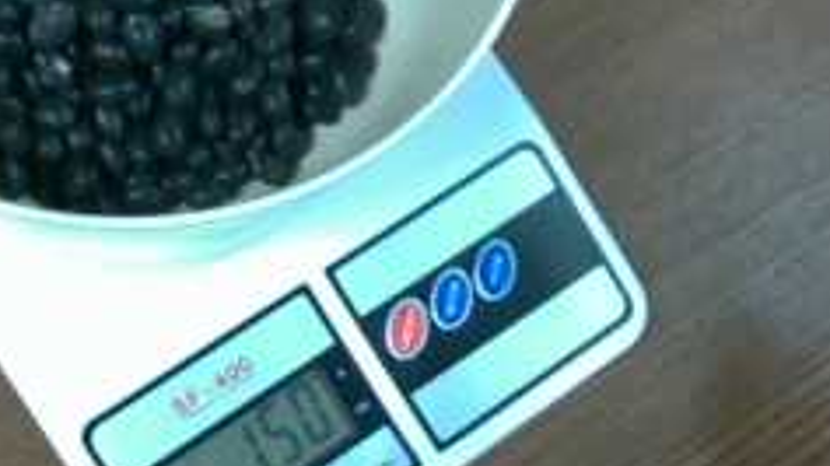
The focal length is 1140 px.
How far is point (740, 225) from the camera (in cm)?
33.2
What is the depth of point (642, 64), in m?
0.334
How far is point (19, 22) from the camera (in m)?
0.247
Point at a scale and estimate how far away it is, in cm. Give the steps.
Position in the image: (267, 387)
Opposite edges: (37, 416), (520, 93)
Apparent span = √((520 − 37)² + (416 − 93)²) = 581 px
Actual span ≈ 15.0 cm
Depth = focal length × actual span ÷ apparent span = 1140 × 15.0 ÷ 581 = 29.4 cm
